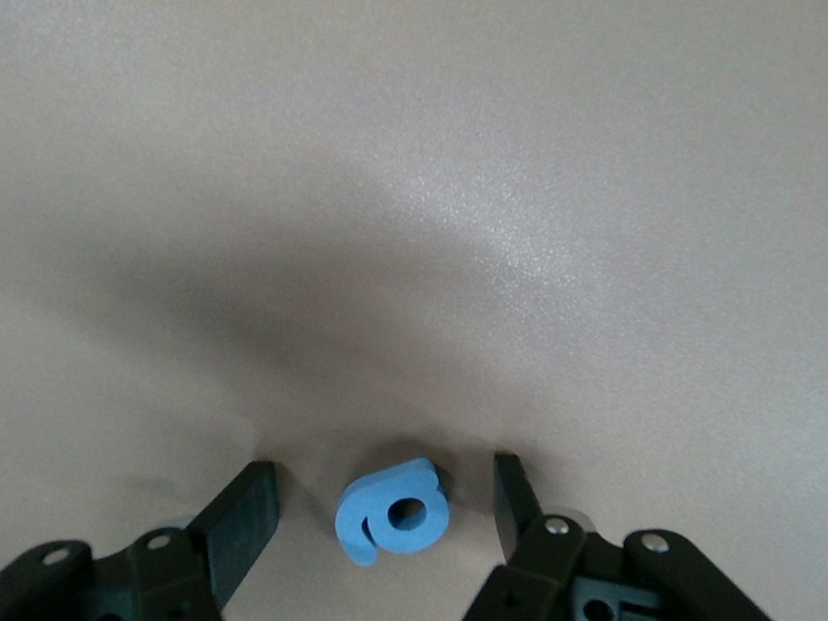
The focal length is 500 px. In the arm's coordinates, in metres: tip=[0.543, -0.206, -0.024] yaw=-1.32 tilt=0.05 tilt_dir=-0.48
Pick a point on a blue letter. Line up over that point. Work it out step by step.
Blue letter: pixel (392, 514)
Where the gripper would land: (383, 494)
Gap right in the picture ≈ 0.004 m
Gap up in the picture ≈ 0.003 m
Picture right, in the arm's axes = (cos(yaw), sin(yaw)) = (cos(-1.32), sin(-1.32)) = (0.248, -0.969)
Picture up, in the arm's axes = (-sin(yaw), cos(yaw)) = (0.969, 0.248)
Move = gap right × picture right + gap up × picture up = 0.004 × (0.248, -0.969) + 0.003 × (0.969, 0.248) = (0.004, -0.003) m
New position = tip + move = (0.543, -0.206) + (0.004, -0.003) = (0.547, -0.209) m
Length of the move = √(0.004² + (-0.003)²) = 0.005 m
Lined up already (within 0.02 m)? 0.005 < 0.02, so yes
